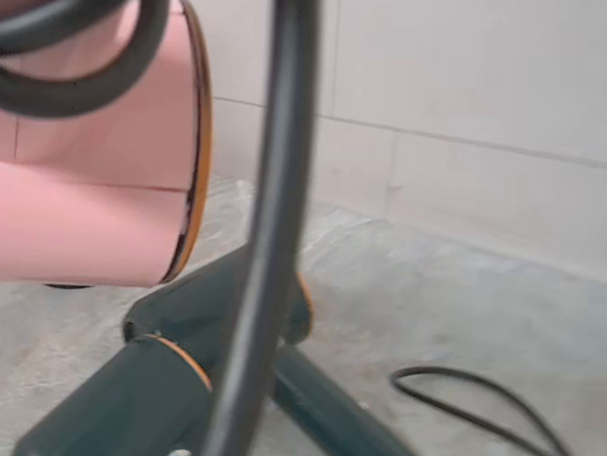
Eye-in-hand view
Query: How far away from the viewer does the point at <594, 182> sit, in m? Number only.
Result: 0.54
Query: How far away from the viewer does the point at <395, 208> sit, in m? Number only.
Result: 0.62
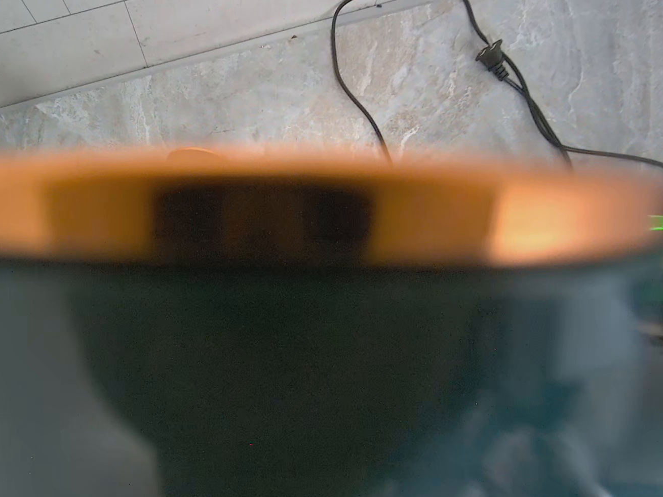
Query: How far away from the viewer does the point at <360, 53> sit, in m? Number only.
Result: 0.48
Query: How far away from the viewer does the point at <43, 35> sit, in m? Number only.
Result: 0.33
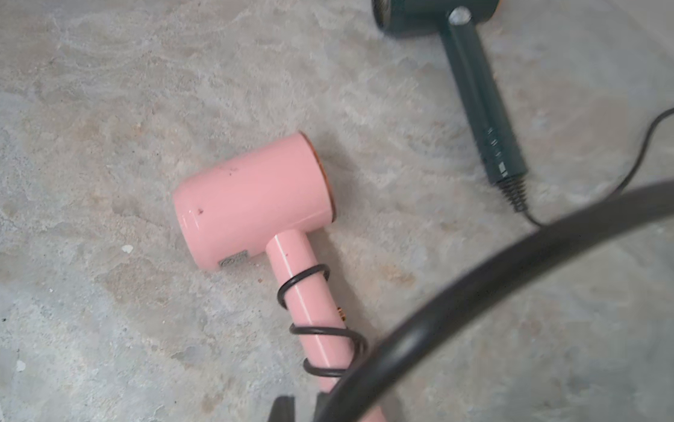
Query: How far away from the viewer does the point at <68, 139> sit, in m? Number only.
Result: 0.37
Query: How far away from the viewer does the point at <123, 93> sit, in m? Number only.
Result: 0.39
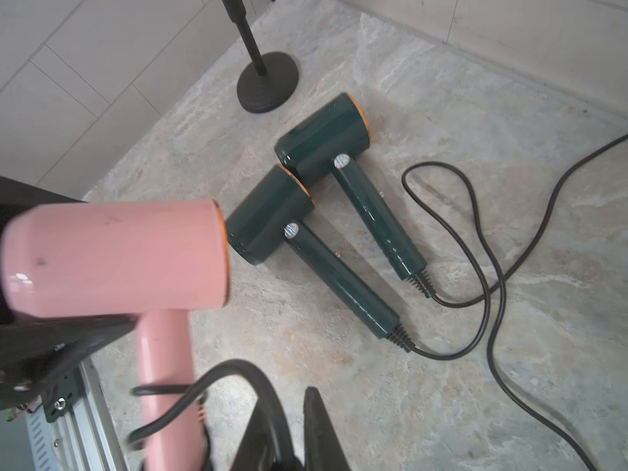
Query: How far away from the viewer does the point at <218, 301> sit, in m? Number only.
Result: 0.16
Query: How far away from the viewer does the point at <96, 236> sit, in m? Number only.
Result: 0.13
